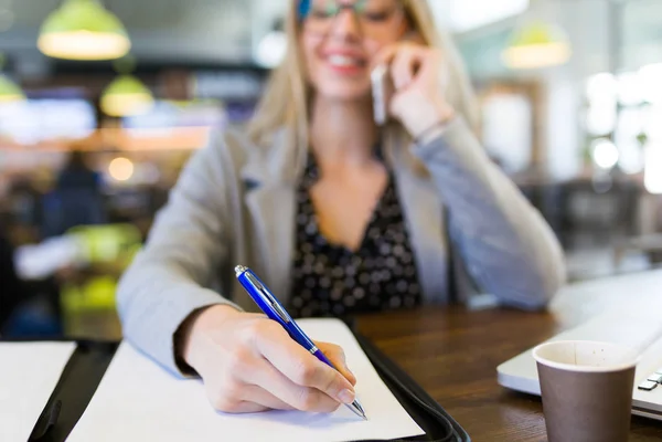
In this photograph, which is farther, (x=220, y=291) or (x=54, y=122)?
(x=54, y=122)

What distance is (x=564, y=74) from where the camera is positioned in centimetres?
771

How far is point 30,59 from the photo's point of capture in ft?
28.6

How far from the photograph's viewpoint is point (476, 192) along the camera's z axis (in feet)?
3.70

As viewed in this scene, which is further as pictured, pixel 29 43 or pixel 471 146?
pixel 29 43

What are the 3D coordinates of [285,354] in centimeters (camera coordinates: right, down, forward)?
(-4, 12, 56)

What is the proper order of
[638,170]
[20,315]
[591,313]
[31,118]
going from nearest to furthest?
1. [591,313]
2. [20,315]
3. [638,170]
4. [31,118]

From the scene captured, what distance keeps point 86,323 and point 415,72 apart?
2719mm

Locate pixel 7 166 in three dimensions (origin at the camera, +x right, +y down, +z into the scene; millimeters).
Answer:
(-4404, -743, 8383)

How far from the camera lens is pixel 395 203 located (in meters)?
1.34

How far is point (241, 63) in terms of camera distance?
9.31 m

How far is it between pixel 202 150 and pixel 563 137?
7389 mm

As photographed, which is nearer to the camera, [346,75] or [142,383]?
[142,383]

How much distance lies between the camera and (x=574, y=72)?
7598 mm

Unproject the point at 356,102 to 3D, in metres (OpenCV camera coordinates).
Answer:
(0.06, -0.26, 1.37)

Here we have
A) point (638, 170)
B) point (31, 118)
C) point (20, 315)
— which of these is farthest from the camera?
point (31, 118)

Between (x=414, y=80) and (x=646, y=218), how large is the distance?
561 centimetres

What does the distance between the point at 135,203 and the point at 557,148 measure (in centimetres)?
531

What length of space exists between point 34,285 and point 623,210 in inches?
187

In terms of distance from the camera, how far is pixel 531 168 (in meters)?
7.78

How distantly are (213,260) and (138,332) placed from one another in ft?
1.31

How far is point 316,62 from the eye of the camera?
1320 millimetres

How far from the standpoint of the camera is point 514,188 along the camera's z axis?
1.22m
